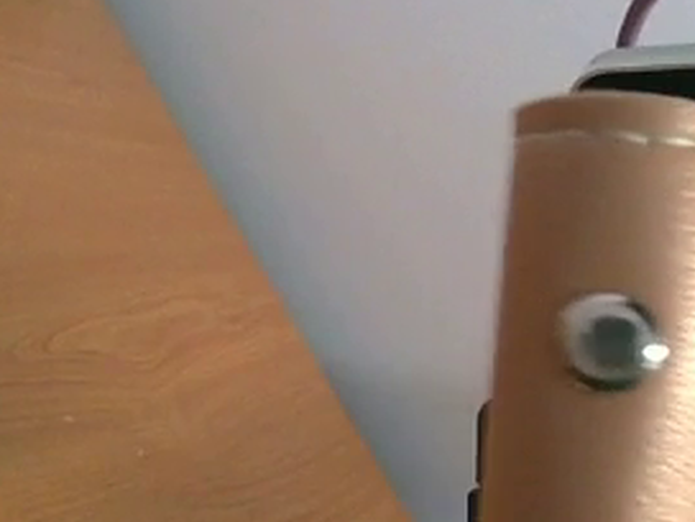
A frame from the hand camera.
camera to point (387, 436) longer than camera to point (560, 280)? (Y/N) Answer: Y
which is deeper point (586, 182) or point (141, 188) Answer: point (141, 188)
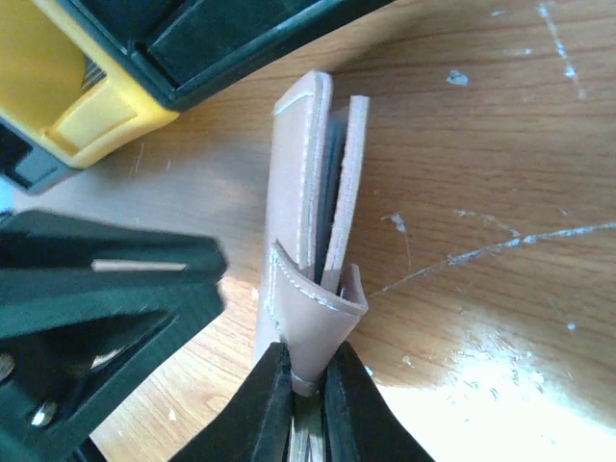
camera to point (124, 132) longer than camera to point (478, 183)? (Y/N) Answer: Y
which is deeper point (47, 47) or point (130, 257) Answer: point (47, 47)
